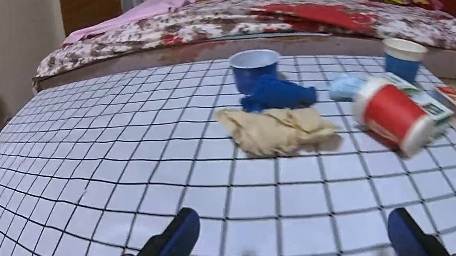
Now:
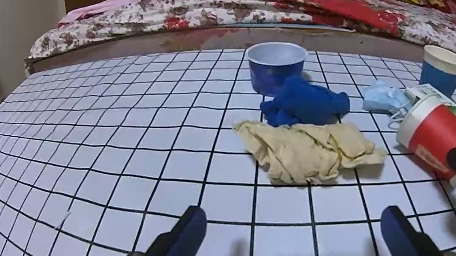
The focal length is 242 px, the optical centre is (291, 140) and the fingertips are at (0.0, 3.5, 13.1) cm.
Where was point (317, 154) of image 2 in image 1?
[279, 130]
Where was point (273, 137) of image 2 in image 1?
[244, 119]
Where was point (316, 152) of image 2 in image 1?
[278, 129]
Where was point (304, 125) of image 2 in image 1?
[271, 110]
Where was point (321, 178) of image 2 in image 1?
[283, 149]
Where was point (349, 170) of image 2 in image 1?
[309, 145]
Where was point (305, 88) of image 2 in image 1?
[275, 83]
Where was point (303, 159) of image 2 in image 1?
[268, 134]
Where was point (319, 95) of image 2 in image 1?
[286, 88]
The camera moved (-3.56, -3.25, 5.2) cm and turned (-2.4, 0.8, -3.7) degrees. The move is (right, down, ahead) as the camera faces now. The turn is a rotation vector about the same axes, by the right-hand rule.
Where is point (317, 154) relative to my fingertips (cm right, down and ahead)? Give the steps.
In image 1: (279, 130)
Lens distortion: small
Corrected for the turn = (279, 130) rotated by (2.4, -0.8, 3.7) degrees = (277, 119)
Disparity in x = 277 - 317 = -40 px
Pixels from centre = 277 - 291 = -14 px
Depth = (focal length * move right - pixels from centre * move ahead) / disparity = (242 * (-3.56) - (-14) * 5.2) / (-40) = (-861.52 - (-72.8)) / (-40) = -788.72 / (-40) = 19.7 cm
Right of the camera = (x - centre x) * depth / focal length = (317 - 291) * 19.7 / 242 = 2.1 cm
Down from the camera = (y - centre y) * depth / focal length = (154 - 140) * 19.7 / 242 = 1.1 cm
From the fingertips = (right, down, depth) - fingertips = (2.1, 1.1, 19.7) - (0.0, 3.5, 13.1) = (2.1, -2.4, 6.6) cm
Is that point where the fingertips would close? no
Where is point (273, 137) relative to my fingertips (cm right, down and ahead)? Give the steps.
In image 1: (244, 119)
Lens distortion: small
Corrected for the turn = (244, 119) rotated by (2.4, -0.8, 3.7) degrees = (242, 106)
Disparity in x = 242 - 273 = -31 px
Pixels from centre = 242 - 291 = -49 px
Depth = (focal length * move right - pixels from centre * move ahead) / disparity = (242 * (-3.56) - (-49) * 5.2) / (-31) = (-861.52 - (-254.8)) / (-31) = -606.72 / (-31) = 19.6 cm
Right of the camera = (x - centre x) * depth / focal length = (273 - 291) * 19.6 / 242 = -1.5 cm
Down from the camera = (y - centre y) * depth / focal length = (137 - 140) * 19.6 / 242 = -0.2 cm
From the fingertips = (right, down, depth) - fingertips = (-1.5, -0.2, 19.6) - (0.0, 3.5, 13.1) = (-1.5, -3.7, 6.5) cm
Is that point where the fingertips would close? no
